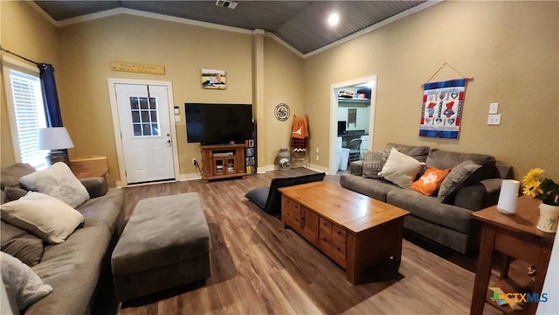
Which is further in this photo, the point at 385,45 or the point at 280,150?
the point at 280,150

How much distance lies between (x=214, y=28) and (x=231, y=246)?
171 inches

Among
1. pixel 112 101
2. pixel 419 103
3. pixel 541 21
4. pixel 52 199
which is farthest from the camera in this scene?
pixel 112 101

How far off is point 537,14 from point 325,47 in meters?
3.34

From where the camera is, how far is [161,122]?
4.48 m

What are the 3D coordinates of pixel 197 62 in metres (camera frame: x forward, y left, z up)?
(4.63, 1.67, 1.93)

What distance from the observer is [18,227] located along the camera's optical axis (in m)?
1.51

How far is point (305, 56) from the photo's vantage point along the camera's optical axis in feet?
18.7

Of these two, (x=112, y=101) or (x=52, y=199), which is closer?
(x=52, y=199)

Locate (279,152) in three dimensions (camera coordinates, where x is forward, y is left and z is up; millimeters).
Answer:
(5734, 11, 121)

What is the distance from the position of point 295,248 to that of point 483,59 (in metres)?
3.02

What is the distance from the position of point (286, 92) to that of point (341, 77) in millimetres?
1503

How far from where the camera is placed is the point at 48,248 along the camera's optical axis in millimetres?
1534

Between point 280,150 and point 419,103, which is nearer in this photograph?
point 419,103

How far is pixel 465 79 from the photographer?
9.12 feet

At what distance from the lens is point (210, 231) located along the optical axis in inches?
104

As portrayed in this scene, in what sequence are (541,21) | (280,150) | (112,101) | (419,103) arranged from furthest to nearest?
(280,150), (112,101), (419,103), (541,21)

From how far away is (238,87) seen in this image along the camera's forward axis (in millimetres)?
5074

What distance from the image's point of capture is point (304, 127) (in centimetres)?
569

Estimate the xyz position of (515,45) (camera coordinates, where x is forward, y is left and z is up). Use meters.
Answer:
(2.36, -2.46, 1.16)

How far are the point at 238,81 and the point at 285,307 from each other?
4.52 m

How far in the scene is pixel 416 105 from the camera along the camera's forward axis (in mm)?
3385

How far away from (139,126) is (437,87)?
500 centimetres
